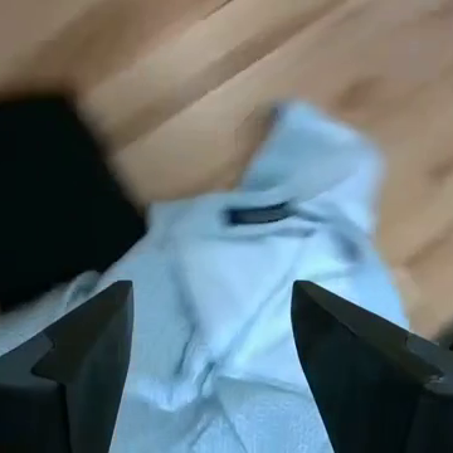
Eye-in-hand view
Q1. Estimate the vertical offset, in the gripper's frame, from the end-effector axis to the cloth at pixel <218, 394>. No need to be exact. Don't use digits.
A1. fifteen centimetres down

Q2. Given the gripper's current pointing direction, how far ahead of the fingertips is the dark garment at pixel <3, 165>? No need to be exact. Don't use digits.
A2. sixteen centimetres

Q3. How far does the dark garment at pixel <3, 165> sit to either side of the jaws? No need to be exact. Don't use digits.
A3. twelve centimetres to the left

